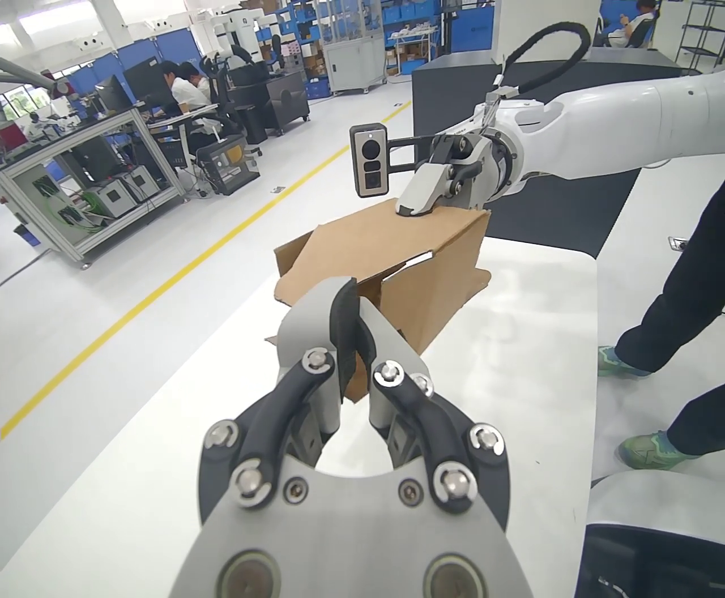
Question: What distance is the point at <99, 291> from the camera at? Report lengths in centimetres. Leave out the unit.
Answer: 192.0

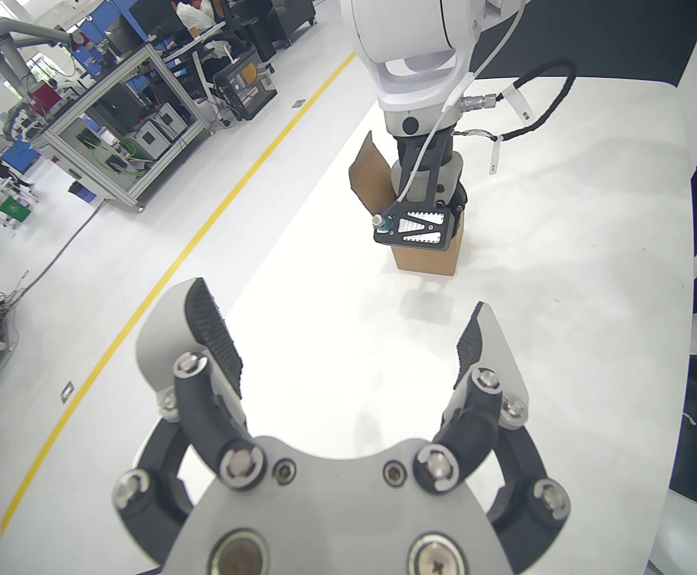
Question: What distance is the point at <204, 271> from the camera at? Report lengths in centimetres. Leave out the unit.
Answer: 164.5

